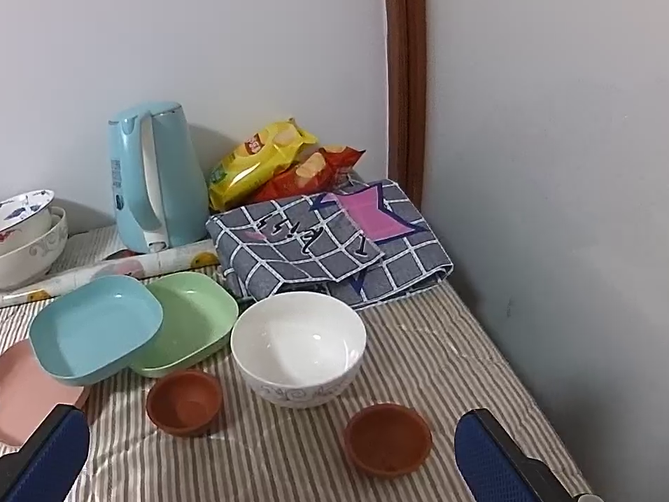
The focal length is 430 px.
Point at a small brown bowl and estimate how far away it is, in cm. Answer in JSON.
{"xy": [386, 439], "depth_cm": 33.9}
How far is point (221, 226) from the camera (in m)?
0.53
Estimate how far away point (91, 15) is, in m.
0.52
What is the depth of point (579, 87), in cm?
32.9
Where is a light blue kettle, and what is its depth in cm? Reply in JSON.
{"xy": [160, 199], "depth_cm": 55.5}
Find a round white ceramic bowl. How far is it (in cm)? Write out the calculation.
Pixel: (297, 347)
Opposite edges: (231, 350), (364, 350)
Span in the image = 364 - 231 = 133 px
Actual span ≈ 11.9 cm
Depth = focal length × actual span / span in the image = 430 × 11.9 / 133 = 38.5 cm
